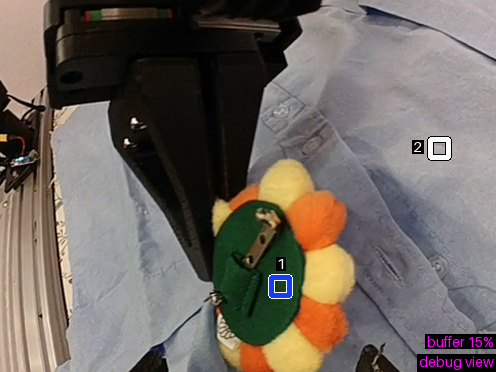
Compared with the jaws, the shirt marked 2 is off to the right.
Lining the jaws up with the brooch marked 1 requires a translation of 0.5 centimetres to the right and 2.7 centimetres up.
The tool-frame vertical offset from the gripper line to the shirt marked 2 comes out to 3.1 centimetres up.
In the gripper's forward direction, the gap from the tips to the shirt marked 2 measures 10.8 centimetres.
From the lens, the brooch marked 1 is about 8.8 centimetres away.
